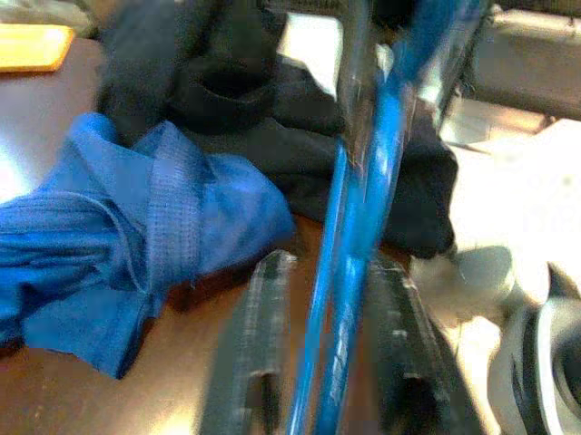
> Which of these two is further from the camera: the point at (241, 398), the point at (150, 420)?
The point at (150, 420) is more distant.
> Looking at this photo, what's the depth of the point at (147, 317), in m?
Around 0.281 m.
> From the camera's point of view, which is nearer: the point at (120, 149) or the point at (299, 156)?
The point at (120, 149), I think.
